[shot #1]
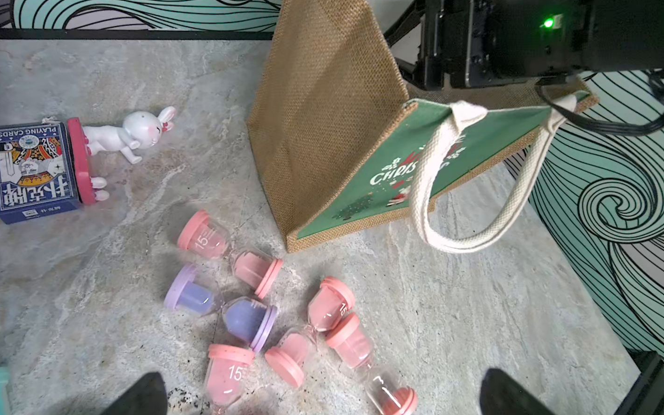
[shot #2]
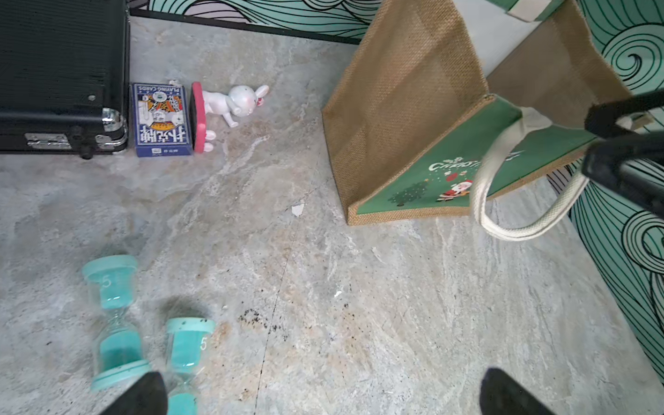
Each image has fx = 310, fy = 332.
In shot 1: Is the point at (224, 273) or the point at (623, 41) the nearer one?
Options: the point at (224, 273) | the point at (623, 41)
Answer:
the point at (623, 41)
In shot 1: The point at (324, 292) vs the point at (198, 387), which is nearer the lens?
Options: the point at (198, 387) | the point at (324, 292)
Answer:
the point at (198, 387)
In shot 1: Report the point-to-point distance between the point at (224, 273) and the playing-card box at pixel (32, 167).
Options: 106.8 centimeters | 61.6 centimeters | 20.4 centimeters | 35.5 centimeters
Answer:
20.4 centimeters
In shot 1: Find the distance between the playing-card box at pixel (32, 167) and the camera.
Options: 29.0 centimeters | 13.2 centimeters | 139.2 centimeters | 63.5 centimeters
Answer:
29.0 centimeters
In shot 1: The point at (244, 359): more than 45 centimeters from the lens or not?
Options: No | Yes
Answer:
No
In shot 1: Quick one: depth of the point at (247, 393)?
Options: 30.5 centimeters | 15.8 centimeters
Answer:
30.5 centimeters
